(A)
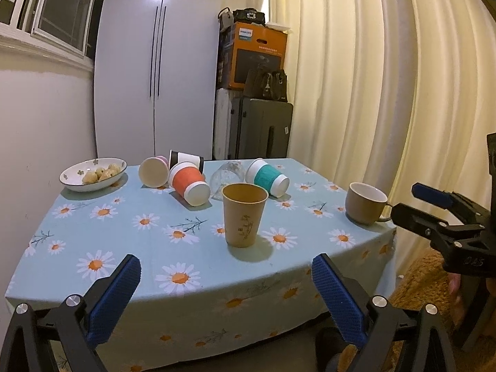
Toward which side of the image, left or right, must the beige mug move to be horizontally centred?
left
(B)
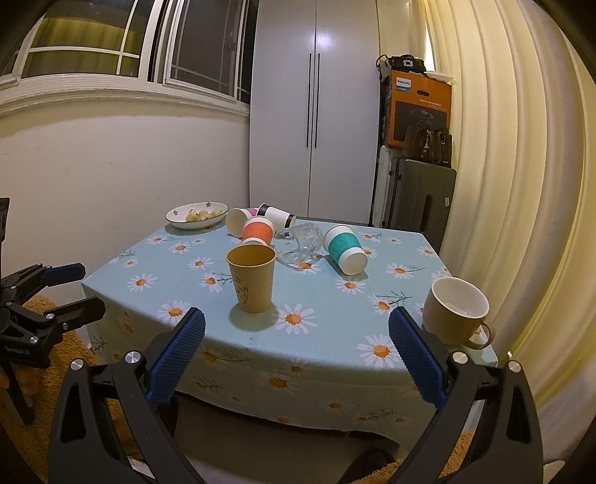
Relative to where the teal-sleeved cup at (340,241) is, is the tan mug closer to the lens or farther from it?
closer
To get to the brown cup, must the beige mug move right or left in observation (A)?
left
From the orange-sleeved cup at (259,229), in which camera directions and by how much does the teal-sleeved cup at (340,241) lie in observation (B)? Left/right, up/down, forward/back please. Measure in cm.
16.2 cm to the right; 2.5 cm down; 3.2 cm back
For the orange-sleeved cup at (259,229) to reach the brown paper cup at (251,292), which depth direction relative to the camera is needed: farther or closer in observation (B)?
closer
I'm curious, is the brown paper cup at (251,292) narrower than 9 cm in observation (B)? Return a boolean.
true
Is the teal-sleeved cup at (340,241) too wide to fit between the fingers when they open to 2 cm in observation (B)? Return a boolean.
true
